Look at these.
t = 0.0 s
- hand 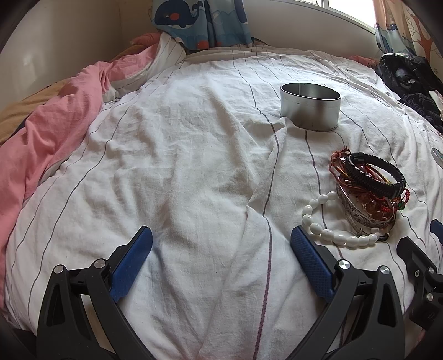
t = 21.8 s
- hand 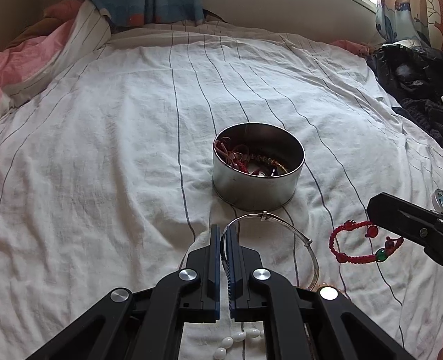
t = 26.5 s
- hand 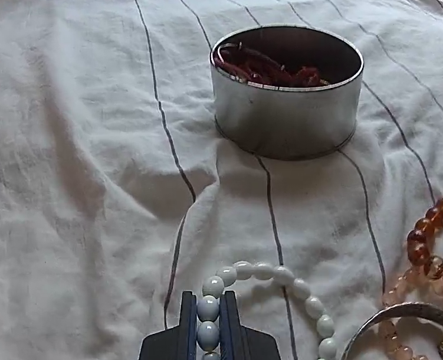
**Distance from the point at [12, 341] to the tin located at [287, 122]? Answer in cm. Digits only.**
17.5

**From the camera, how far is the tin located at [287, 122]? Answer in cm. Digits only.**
20.0

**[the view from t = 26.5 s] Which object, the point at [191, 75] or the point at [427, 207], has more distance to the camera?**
point at [191, 75]

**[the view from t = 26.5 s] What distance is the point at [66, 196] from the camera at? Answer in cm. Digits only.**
16.8

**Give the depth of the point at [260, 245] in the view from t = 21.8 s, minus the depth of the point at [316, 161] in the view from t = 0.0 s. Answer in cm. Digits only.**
3.0

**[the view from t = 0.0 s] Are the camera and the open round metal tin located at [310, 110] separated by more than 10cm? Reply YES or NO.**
YES

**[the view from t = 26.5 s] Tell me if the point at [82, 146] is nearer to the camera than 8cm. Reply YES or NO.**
NO

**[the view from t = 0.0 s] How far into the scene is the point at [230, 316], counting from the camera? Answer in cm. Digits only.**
6.7

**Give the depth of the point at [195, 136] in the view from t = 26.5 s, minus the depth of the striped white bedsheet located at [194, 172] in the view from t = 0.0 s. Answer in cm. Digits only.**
6.6

